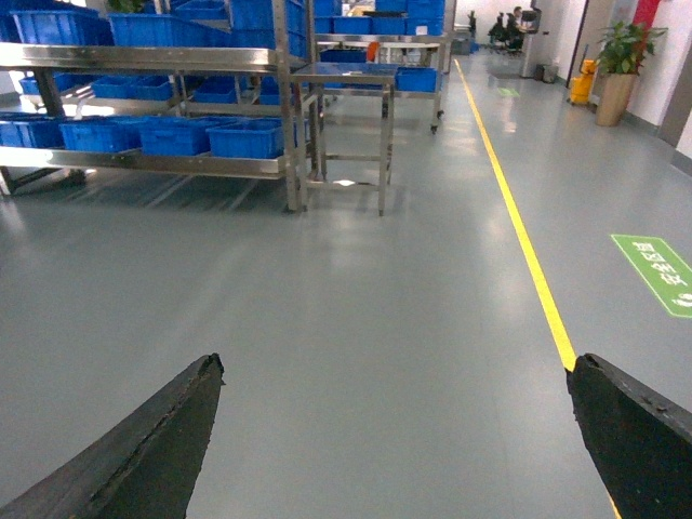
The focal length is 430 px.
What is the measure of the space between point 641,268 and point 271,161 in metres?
1.941

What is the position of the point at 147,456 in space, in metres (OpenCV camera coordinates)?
(-0.033, 0.030, 0.069)

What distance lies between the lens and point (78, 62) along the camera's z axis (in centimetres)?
219.9

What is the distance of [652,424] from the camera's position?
0.248 ft

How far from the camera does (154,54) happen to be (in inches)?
83.60

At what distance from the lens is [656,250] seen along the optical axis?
7.419ft

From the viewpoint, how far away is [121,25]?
7.031 feet

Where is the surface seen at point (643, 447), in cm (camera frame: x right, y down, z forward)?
(5.2, 3.1, 7.7)

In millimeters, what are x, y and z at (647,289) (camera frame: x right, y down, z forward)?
(1324, 86, 1937)

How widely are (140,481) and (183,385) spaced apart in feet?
0.066

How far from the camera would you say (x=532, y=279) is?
198.7cm

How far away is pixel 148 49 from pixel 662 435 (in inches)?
100.42

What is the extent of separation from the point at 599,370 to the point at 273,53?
92.02 inches

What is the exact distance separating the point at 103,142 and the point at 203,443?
280.4cm

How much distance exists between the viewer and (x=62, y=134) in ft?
8.415

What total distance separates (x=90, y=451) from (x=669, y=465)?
9.3 cm

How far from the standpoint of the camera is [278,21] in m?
2.075

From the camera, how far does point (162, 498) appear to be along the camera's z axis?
75mm
